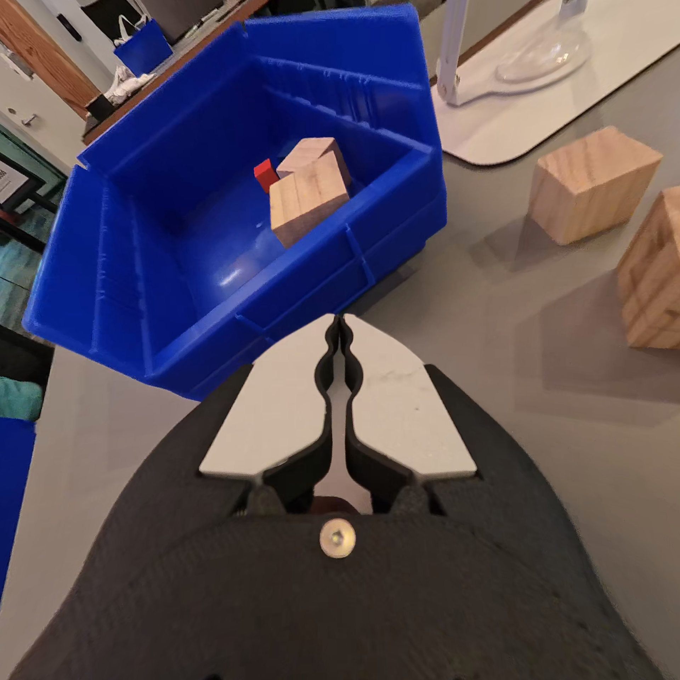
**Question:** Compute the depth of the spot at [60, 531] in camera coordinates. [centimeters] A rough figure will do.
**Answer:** Roughly 24 cm.

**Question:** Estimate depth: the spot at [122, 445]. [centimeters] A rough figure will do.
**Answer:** Roughly 26 cm.

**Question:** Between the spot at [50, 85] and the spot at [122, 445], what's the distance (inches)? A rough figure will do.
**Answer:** Roughly 99 in.

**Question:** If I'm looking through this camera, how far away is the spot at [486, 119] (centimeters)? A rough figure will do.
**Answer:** Roughly 26 cm.

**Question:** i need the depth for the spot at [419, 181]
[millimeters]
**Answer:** Roughly 156 mm.

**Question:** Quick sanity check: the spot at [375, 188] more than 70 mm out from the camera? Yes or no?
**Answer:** Yes.

